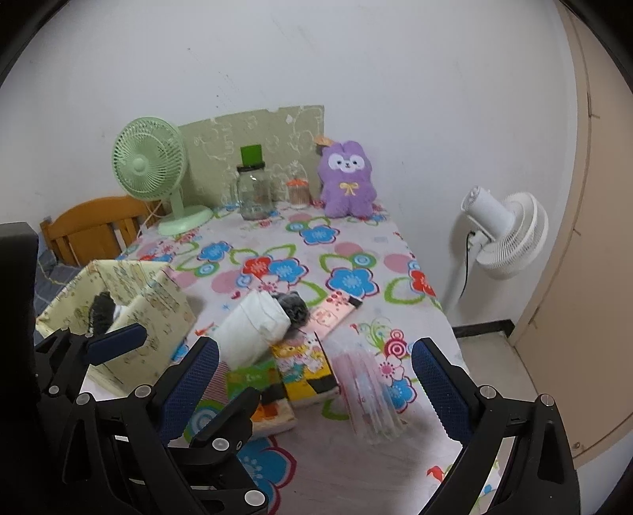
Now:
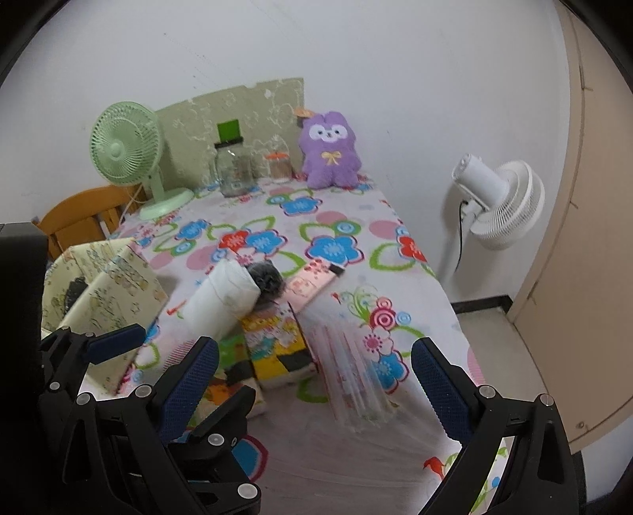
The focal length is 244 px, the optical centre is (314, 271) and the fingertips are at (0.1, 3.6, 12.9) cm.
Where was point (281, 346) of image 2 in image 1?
[310, 371]
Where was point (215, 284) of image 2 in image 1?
[248, 313]
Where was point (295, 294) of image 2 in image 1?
[319, 324]
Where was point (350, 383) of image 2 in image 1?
[369, 404]
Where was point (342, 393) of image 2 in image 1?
[361, 412]
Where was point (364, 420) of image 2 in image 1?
[379, 435]
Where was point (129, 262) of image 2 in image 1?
[164, 286]
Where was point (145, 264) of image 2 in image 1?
[178, 288]
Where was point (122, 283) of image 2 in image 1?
[157, 306]
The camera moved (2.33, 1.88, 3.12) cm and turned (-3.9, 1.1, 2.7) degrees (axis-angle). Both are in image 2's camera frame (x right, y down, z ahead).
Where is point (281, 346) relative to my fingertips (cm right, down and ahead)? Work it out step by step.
Same point in image 1: (310, 371)
Lens distortion: small
Without the rotation = (310, 371) rotated by (3.9, -1.1, -2.7) degrees = (310, 352)
Parallax in x = 310 − 281 = 29 px
Pixels from centre = 310 − 314 = -4 px
Depth = (focal length × move right − pixels from centre × move ahead) / parallax = (244 × 2.33 − (-4) × 3.12) / 29 = (568.52 − (-12.48)) / 29 = 581 / 29 = 20.0 cm
Right of the camera ≈ -2.8 cm
Down from the camera ≈ 6.5 cm
Offset = (right, down, depth) − fingertips = (-2.8, 6.5, 20.0) − (0.1, 3.6, 12.9) = (-2.9, 2.9, 7.1) cm
Between the fingers? no
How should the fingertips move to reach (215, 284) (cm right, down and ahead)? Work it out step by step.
Same point in image 1: (248, 313)
Lens distortion: too large to triangulate
Depth by eye ≈ 22.7 cm
Right of the camera ≈ -9.8 cm
Down from the camera ≈ 1.3 cm
Offset = (right, down, depth) − fingertips = (-9.8, 1.3, 22.7) − (0.1, 3.6, 12.9) = (-9.9, -2.3, 9.8) cm
Between the fingers? no
